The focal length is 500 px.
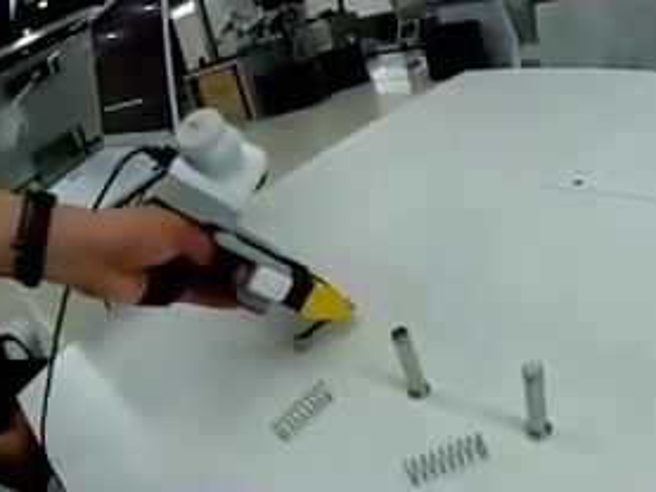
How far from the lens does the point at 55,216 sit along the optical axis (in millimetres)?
314

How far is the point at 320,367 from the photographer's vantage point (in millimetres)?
402

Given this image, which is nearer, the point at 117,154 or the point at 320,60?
the point at 117,154

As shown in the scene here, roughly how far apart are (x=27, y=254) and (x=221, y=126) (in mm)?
163

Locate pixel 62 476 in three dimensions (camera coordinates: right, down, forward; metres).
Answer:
(-0.263, 0.201, 0.389)

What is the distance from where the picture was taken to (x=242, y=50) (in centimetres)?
486.0

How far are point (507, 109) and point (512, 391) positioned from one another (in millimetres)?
659

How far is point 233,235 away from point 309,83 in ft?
16.02

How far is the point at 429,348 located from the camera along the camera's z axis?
37.6 cm

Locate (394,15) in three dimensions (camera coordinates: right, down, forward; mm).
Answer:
(636, -2668, 5323)

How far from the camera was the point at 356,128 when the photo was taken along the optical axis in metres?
3.66

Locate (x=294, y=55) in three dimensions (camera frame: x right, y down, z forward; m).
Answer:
(-0.419, -1.985, 5.006)

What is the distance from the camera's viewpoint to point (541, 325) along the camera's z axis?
354 millimetres

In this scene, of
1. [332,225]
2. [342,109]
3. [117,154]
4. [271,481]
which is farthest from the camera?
[342,109]

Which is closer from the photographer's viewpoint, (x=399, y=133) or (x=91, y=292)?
(x=91, y=292)

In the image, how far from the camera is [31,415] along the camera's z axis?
49.4cm

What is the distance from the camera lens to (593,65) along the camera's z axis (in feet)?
3.72

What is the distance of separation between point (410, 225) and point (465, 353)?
226 mm

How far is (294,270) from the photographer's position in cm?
38.5

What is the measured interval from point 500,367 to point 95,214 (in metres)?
0.31

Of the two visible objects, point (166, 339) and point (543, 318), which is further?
point (166, 339)

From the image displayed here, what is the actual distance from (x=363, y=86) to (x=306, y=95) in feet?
1.99

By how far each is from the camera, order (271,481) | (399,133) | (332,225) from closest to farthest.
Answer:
(271,481) → (332,225) → (399,133)
